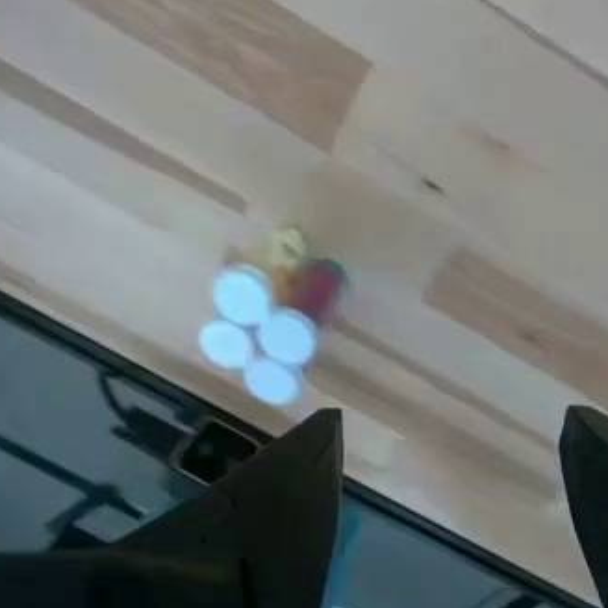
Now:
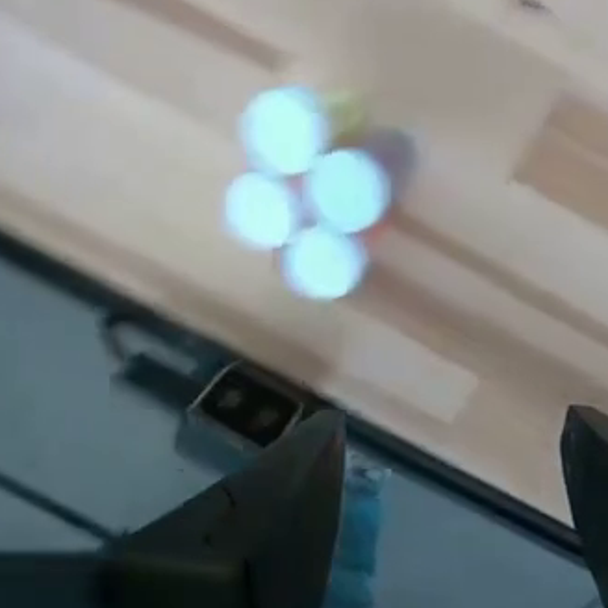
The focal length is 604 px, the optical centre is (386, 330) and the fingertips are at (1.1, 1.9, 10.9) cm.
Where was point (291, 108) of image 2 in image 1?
[246, 279]
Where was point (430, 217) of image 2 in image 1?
[363, 325]
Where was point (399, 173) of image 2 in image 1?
[337, 291]
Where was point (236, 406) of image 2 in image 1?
[208, 455]
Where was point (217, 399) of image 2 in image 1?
[192, 453]
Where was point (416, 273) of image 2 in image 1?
[353, 361]
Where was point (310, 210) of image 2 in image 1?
[263, 347]
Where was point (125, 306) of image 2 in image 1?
[116, 363]
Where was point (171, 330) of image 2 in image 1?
[156, 383]
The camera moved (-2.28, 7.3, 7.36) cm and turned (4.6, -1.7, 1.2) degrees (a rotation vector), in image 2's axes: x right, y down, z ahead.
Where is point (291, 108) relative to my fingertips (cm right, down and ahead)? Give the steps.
In image 1: (246, 279)
Lens distortion: small
Corrected for the turn = (246, 279) rotated by (-4.6, 1.7, -1.2) degrees = (265, 331)
Shift in y = 331 − 108 = 223 px
Pixels from centre = 331 − 330 = 1 px
Depth = (focal length × move down − pixels from centre × move ahead) ÷ shift = (604 × 7.3 − 1 × 7.36) ÷ 223 = (4409.2 − 7.36) ÷ 223 = 4401.84 ÷ 223 = 19.7 cm
Right of the camera = (x − centre x) × depth ÷ focal length = (291 − 386) × 19.7 ÷ 604 = -3.1 cm
Down from the camera = (y − centre y) × depth ÷ focal length = (108 − 330) × 19.7 ÷ 604 = -7.2 cm
Offset = (right, down, depth) − fingertips = (-3.1, -7.2, 19.7) − (1.1, 1.9, 10.9) = (-4.2, -9.1, 8.8) cm
Between the fingers? no
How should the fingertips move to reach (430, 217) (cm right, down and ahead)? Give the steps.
In image 1: (363, 325)
Lens distortion: small
Corrected for the turn = (363, 325) rotated by (-4.6, 1.7, -1.2) degrees = (381, 374)
Shift in y = 374 − 217 = 157 px
Pixels from centre = 374 − 330 = 44 px
Depth = (focal length × move down − pixels from centre × move ahead) ÷ shift = (604 × 7.3 − 44 × 7.36) ÷ 157 = (4409.2 − 323.84) ÷ 157 = 4085.36 ÷ 157 = 26.0 cm
Right of the camera = (x − centre x) × depth ÷ focal length = (430 − 386) × 26.0 ÷ 604 = 1.9 cm
Down from the camera = (y − centre y) × depth ÷ focal length = (217 − 330) × 26.0 ÷ 604 = -4.9 cm
Offset = (right, down, depth) − fingertips = (1.9, -4.9, 26.0) − (1.1, 1.9, 10.9) = (0.8, -6.8, 15.1) cm
Between the fingers? no
